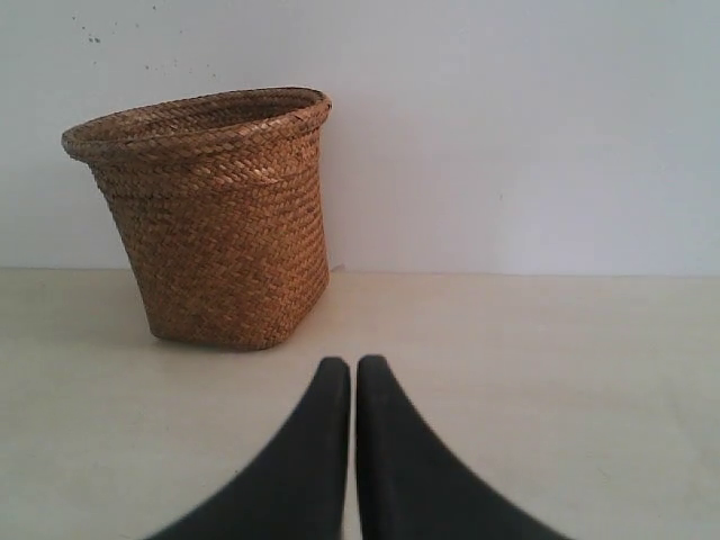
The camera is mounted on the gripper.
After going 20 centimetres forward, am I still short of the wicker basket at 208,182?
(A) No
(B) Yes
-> B
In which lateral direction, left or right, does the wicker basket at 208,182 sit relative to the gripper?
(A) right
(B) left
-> B
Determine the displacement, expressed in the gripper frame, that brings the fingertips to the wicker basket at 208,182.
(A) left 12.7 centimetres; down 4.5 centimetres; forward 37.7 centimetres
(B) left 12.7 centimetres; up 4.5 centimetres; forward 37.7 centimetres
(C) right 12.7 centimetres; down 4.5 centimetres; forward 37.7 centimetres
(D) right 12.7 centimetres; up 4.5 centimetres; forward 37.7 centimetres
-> A
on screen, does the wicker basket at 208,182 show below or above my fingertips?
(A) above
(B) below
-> A
